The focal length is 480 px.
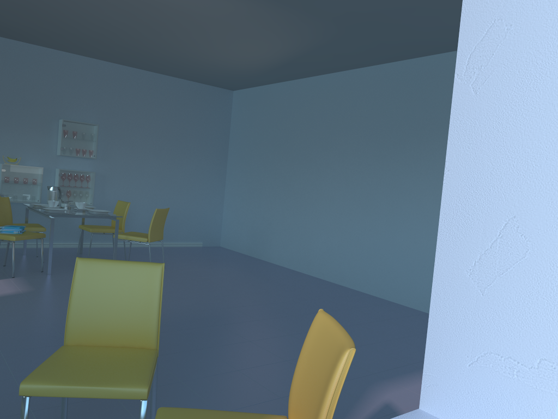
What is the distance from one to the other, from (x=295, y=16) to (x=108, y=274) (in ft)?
9.89

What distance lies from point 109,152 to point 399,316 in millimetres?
4430

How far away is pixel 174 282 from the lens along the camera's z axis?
483cm

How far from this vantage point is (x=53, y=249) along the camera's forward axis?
6151 mm

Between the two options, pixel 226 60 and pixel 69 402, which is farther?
pixel 226 60

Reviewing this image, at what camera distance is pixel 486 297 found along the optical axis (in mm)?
704

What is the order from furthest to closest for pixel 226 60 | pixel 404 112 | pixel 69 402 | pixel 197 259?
pixel 197 259, pixel 226 60, pixel 404 112, pixel 69 402

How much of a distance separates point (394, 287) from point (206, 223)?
144 inches

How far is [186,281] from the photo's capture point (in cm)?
493

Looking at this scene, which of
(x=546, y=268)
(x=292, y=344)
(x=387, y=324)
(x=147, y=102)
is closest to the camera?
(x=546, y=268)

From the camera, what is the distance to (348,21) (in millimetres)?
4101

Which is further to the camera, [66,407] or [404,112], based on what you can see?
[404,112]

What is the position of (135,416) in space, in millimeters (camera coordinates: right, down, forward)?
(-624, 899, 2101)

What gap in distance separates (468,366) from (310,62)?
17.1 feet

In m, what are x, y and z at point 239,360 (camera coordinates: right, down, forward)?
(-0.23, 0.90, 2.87)

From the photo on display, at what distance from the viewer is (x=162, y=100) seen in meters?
6.99

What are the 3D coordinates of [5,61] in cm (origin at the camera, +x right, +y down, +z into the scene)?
(-324, -175, 573)

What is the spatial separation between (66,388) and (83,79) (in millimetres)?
5617

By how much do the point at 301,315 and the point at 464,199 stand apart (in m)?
3.41

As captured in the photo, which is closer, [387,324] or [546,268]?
[546,268]

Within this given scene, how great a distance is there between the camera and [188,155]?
7329 millimetres

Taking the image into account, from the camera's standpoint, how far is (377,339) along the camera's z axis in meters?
3.55

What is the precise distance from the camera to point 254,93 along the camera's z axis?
23.7 ft
